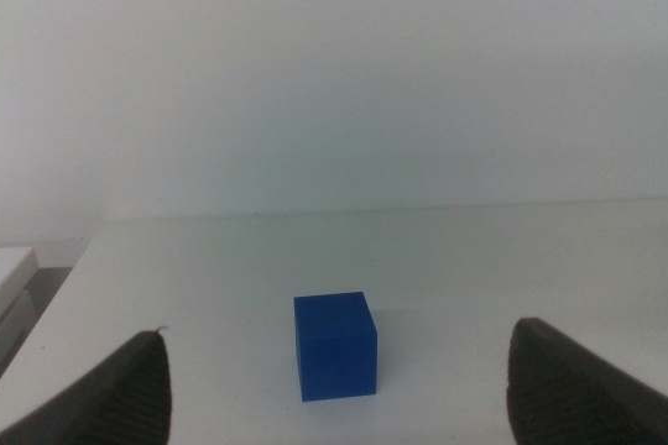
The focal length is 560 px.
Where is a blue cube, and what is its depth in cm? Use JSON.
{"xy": [335, 344], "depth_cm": 35.4}
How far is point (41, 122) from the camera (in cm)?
58.6
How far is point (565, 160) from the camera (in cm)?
62.8
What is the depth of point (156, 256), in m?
0.562
